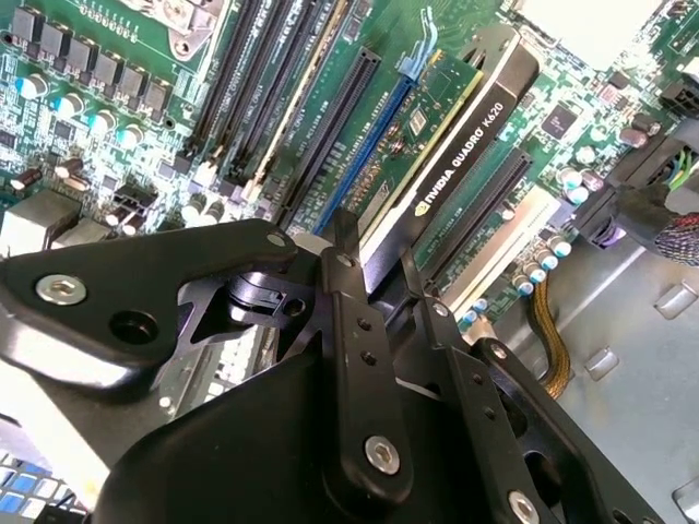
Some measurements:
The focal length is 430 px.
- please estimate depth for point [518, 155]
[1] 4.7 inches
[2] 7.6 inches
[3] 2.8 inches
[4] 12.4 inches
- 2
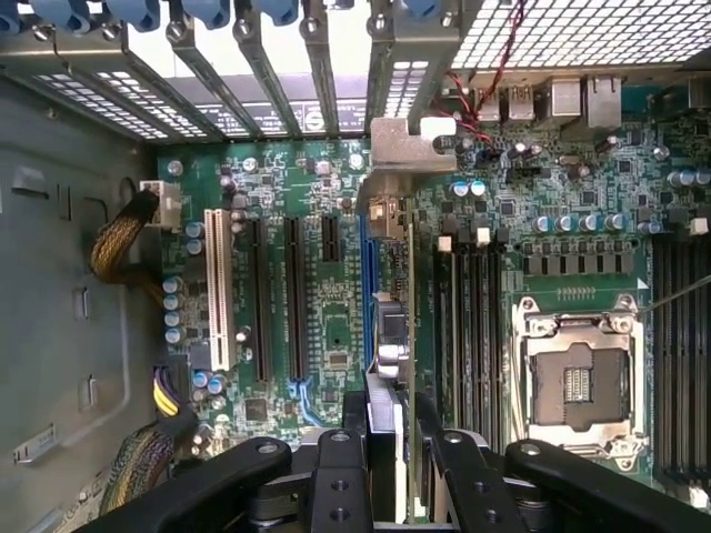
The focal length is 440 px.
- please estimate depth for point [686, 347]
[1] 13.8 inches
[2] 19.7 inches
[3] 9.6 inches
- 3
